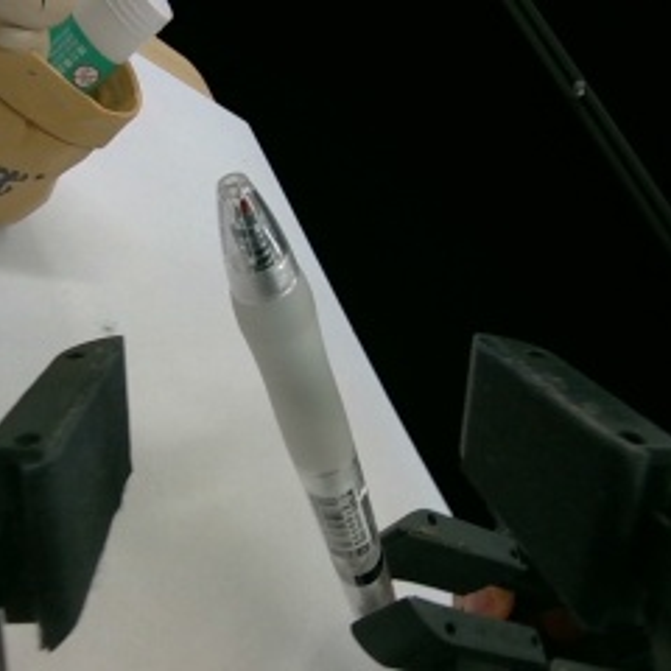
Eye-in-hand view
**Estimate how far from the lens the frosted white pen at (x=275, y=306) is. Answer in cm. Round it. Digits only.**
8

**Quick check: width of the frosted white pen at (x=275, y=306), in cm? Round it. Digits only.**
1

